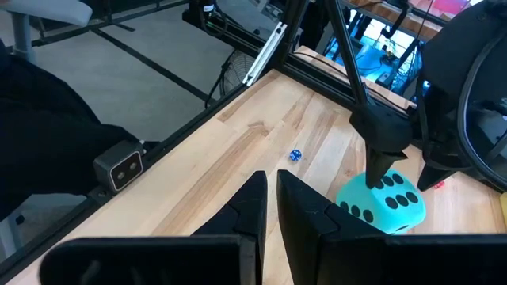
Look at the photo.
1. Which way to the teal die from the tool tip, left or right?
Easy: right.
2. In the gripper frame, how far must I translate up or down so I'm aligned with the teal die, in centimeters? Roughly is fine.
I'd say 13 centimeters down.
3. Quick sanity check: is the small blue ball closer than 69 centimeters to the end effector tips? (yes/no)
yes
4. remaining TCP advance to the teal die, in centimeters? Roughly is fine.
17 centimeters forward.
